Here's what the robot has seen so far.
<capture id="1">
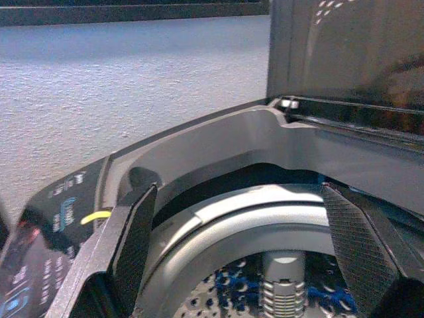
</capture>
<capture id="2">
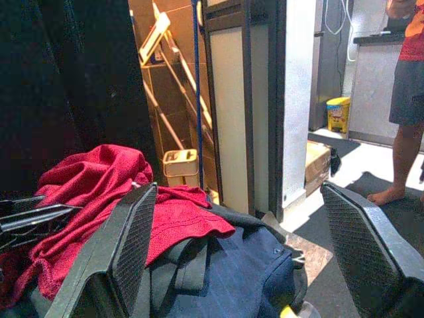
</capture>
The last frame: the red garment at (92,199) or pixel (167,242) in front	pixel (167,242)
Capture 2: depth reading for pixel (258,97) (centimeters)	102.4
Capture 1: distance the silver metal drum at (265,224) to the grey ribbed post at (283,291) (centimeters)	15.5
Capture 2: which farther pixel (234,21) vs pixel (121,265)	pixel (234,21)
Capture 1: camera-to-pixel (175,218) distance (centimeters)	39.3
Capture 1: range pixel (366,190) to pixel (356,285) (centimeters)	28.6
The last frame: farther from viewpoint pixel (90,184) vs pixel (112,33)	pixel (112,33)
